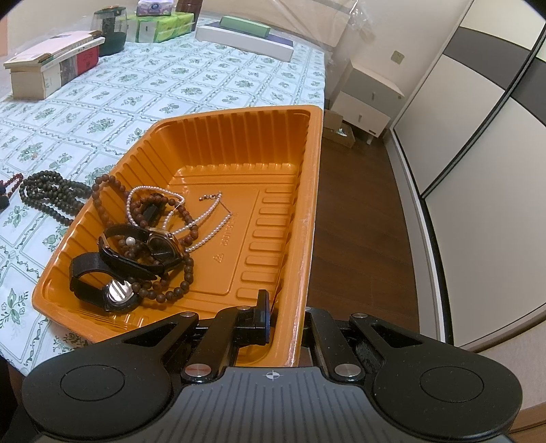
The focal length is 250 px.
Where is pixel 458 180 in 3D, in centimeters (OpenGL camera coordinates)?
(87.4, 26.5, -93.7)

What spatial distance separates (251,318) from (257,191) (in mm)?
172

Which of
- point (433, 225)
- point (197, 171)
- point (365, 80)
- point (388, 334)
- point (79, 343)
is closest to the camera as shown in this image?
point (388, 334)

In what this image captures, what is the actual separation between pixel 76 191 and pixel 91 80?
0.385 metres

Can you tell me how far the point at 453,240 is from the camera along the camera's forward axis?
90.6cm

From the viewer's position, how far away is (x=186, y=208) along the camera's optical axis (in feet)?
0.817

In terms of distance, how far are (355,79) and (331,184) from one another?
0.741 m

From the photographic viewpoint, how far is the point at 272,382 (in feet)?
0.164

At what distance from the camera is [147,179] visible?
0.253m

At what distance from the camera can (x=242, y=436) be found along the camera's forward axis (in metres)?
0.036

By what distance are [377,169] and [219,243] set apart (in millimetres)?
1524

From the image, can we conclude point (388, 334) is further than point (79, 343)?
No

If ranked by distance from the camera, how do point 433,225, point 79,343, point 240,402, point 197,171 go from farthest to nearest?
point 433,225 → point 197,171 → point 79,343 → point 240,402

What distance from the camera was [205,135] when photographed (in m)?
0.273

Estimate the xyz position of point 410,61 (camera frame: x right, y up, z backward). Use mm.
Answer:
(1006, 1268, -1314)

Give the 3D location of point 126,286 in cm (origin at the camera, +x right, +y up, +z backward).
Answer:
(-11.5, -3.9, -17.6)

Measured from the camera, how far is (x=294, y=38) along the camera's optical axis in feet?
4.007

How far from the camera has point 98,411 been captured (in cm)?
3.3

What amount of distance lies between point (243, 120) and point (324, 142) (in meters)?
1.325

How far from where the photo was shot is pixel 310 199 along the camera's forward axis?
15.1cm

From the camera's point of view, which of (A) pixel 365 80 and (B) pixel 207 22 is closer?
(B) pixel 207 22

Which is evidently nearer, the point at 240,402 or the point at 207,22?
the point at 240,402

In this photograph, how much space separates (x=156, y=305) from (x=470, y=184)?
3.968 ft
